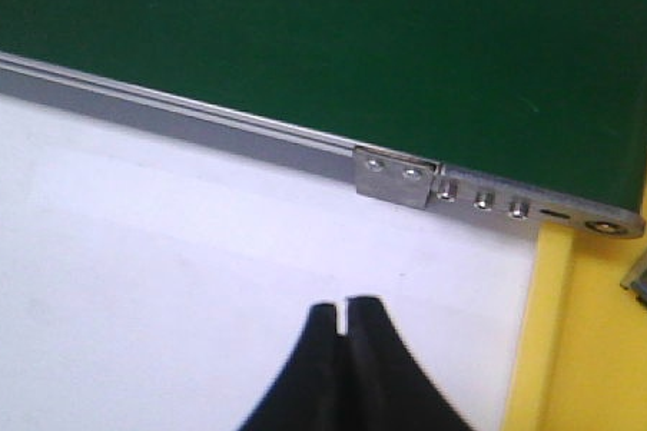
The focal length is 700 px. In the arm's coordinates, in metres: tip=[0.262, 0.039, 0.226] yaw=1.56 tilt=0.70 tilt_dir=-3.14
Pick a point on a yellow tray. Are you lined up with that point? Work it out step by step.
Yellow tray: at (641, 420)
Where the gripper would land if lowered straight down: (365, 392)
Gap right in the picture ~ 0.118 m
Gap up in the picture ~ -0.014 m
Picture right, in the arm's axes = (cos(yaw), sin(yaw)) = (cos(1.56), sin(1.56)) = (0.011, 1.000)
Picture up, in the arm's axes = (-sin(yaw), cos(yaw)) = (-1.000, 0.011)
Move = gap right * picture right + gap up * picture up = 0.118 * (0.011, 1.000) + (-0.014) * (-1.000, 0.011) = (0.015, 0.118) m
New position = tip + move = (0.262, 0.039) + (0.015, 0.118) = (0.277, 0.157) m
Length of the move = sqrt(0.015**2 + 0.118**2) = 0.119 m
Lined up (within 0.02 m)? 0.119 >= 0.02, so no
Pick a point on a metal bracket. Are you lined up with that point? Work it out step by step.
Metal bracket: at (391, 176)
Where the gripper would land if lowered straight down: (365, 392)
Gap right in the picture ~ 0.014 m
Gap up in the picture ~ 0.084 m
Picture right, in the arm's axes = (cos(yaw), sin(yaw)) = (cos(1.56), sin(1.56)) = (0.011, 1.000)
Picture up, in the arm's axes = (-sin(yaw), cos(yaw)) = (-1.000, 0.011)
Move = gap right * picture right + gap up * picture up = 0.014 * (0.011, 1.000) + 0.084 * (-1.000, 0.011) = (-0.084, 0.015) m
New position = tip + move = (0.262, 0.039) + (-0.084, 0.015) = (0.178, 0.054) m
Length of the move = sqrt((-0.084)**2 + 0.015**2) = 0.085 m
Lined up (within 0.02 m)? 0.085 >= 0.02, so no
